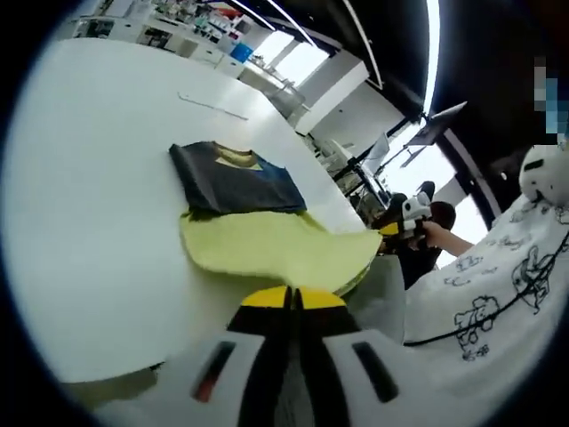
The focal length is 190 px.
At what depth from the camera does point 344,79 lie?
3.639 metres

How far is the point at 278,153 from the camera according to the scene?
66.0 cm

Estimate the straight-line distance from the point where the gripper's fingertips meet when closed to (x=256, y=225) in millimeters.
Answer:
218

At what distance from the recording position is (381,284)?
29.8 cm

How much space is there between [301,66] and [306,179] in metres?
5.881

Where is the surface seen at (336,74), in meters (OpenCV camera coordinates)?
(1.099, -3.281, 3.644)

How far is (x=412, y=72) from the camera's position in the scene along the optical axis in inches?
91.18

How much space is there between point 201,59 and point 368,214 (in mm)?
2933

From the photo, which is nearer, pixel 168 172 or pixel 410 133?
pixel 168 172

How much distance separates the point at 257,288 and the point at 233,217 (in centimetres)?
12.9

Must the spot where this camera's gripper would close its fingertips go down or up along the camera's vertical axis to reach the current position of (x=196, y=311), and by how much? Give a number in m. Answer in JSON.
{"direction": "down", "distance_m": 0.073}

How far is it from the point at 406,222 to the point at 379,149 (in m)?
0.754

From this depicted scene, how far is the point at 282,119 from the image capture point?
107.4cm

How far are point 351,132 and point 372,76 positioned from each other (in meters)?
1.847

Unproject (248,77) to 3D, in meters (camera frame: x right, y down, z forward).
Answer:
(-0.696, -2.103, 2.436)

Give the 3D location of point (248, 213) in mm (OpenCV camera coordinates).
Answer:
(-81, 11, 347)

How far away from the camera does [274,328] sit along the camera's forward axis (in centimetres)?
7.0

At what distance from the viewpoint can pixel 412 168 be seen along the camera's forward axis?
12.790 ft

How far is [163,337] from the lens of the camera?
0.127 metres

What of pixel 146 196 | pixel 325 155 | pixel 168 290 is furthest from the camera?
pixel 325 155

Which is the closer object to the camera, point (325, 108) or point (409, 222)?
point (409, 222)

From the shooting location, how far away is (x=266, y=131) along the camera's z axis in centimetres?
73.1

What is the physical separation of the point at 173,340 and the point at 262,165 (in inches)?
17.98

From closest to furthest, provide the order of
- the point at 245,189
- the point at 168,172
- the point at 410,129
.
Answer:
the point at 168,172 → the point at 245,189 → the point at 410,129

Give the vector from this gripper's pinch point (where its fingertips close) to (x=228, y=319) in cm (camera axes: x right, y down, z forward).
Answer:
(-7.9, 9.2, 7.5)

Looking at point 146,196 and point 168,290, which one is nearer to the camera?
point 168,290

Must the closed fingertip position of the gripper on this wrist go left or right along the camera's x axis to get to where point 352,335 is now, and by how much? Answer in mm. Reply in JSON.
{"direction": "right", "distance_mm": 27}
